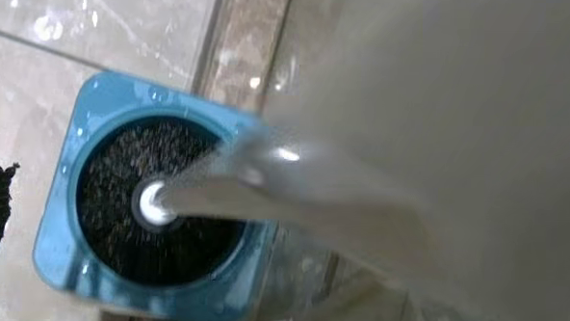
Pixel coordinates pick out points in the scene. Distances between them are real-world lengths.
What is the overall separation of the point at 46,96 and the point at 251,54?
148 millimetres

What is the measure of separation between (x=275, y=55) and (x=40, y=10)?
0.562 ft

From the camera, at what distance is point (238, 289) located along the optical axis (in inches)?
11.26

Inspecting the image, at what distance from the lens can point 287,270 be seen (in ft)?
0.97

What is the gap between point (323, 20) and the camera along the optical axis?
45.1 centimetres

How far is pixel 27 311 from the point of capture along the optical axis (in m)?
0.42

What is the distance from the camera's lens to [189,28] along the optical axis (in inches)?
18.56

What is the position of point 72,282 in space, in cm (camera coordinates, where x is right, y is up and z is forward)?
(-9.4, -5.4, 26.3)

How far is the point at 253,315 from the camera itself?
0.29m

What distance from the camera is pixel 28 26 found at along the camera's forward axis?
434 mm

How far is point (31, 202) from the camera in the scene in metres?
0.42

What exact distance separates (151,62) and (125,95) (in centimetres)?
19.1

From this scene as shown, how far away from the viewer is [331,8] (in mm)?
455

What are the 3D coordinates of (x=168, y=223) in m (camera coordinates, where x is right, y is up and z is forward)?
(-0.055, -0.029, 0.284)

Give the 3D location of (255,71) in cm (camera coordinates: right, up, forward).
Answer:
(-2.2, 6.0, 43.5)
